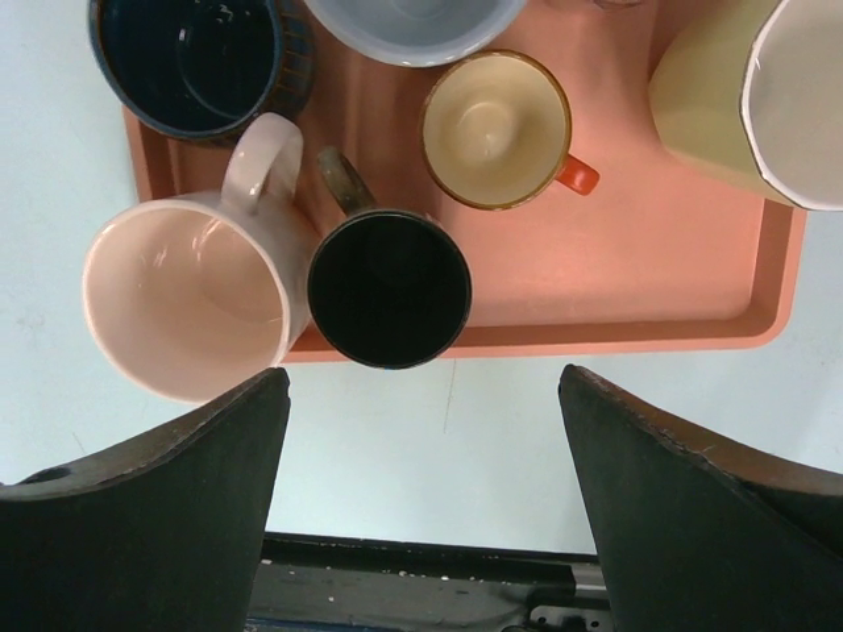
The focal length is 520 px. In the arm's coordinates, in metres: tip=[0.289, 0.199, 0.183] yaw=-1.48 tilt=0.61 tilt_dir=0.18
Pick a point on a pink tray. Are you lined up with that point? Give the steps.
Pink tray: at (672, 260)
Going straight down, the gripper lands at: (437, 303)
Error right in the picture: about 0.129 m
Error up in the picture: about 0.009 m
Picture right, in the arm's axes = (cos(yaw), sin(yaw)) = (cos(-1.48), sin(-1.48)) = (0.091, -0.996)
Picture up, in the arm's axes = (-sin(yaw), cos(yaw)) = (0.996, 0.091)
Move = error right * picture right + error up * picture up = 0.129 * (0.091, -0.996) + 0.009 * (0.996, 0.091) = (0.021, -0.128) m
New position = tip + move = (0.289, 0.199) + (0.021, -0.128) = (0.310, 0.071) m
Length of the move = sqrt(0.021^2 + (-0.128)^2) = 0.130 m
Lined up (within 0.02 m)? 0.130 >= 0.02, so no
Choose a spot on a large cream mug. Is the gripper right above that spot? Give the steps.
Large cream mug: at (747, 88)
Going straight down, the gripper lands at: (437, 303)
Error right in the picture: about 0.098 m
Error up in the picture: about 0.082 m
Picture right, in the arm's axes = (cos(yaw), sin(yaw)) = (cos(-1.48), sin(-1.48)) = (0.091, -0.996)
Picture up, in the arm's axes = (-sin(yaw), cos(yaw)) = (0.996, 0.091)
Move = error right * picture right + error up * picture up = 0.098 * (0.091, -0.996) + 0.082 * (0.996, 0.091) = (0.091, -0.090) m
New position = tip + move = (0.289, 0.199) + (0.091, -0.090) = (0.380, 0.109) m
Length of the move = sqrt(0.091^2 + (-0.090)^2) = 0.128 m
Lined up (within 0.02 m)? 0.128 >= 0.02, so no
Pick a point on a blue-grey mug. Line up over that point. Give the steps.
Blue-grey mug: at (198, 69)
Going straight down, the gripper lands at: (437, 303)
Error right in the picture: about -0.123 m
Error up in the picture: about 0.109 m
Picture right, in the arm's axes = (cos(yaw), sin(yaw)) = (cos(-1.48), sin(-1.48)) = (0.091, -0.996)
Picture up, in the arm's axes = (-sin(yaw), cos(yaw)) = (0.996, 0.091)
Move = error right * picture right + error up * picture up = -0.123 * (0.091, -0.996) + 0.109 * (0.996, 0.091) = (0.097, 0.132) m
New position = tip + move = (0.289, 0.199) + (0.097, 0.132) = (0.386, 0.331) m
Length of the move = sqrt(0.097^2 + 0.132^2) = 0.164 m
Lined up already (within 0.02 m)? 0.164 >= 0.02, so no
